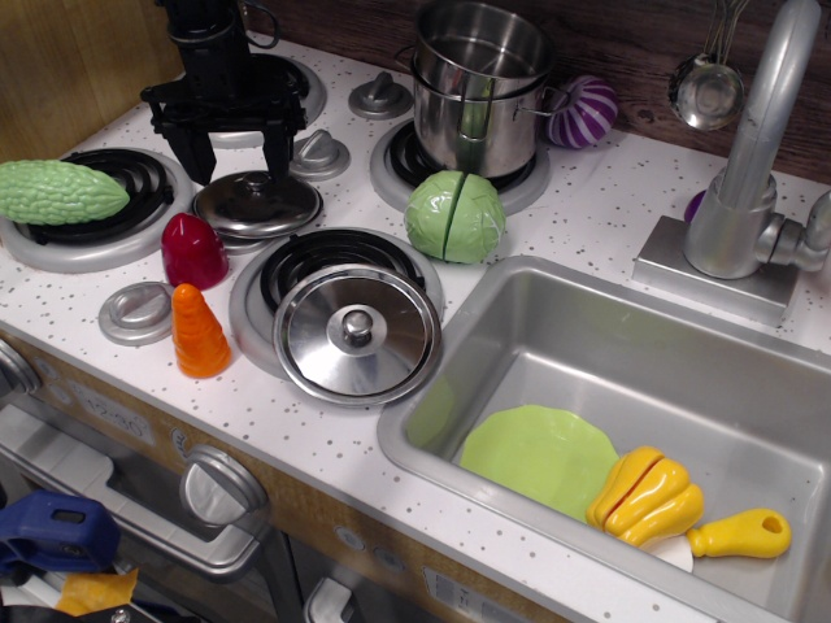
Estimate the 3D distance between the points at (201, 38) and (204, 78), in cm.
3.1
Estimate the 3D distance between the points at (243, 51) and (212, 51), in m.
0.037
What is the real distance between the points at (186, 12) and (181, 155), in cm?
10.0
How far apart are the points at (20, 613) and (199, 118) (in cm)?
33.6
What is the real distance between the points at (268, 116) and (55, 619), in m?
0.331
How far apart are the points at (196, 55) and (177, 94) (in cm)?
4.0
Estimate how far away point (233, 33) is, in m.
0.462
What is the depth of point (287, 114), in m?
0.506
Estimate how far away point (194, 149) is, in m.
0.521
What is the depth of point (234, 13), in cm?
48.0
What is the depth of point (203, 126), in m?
0.511
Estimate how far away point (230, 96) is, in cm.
48.6
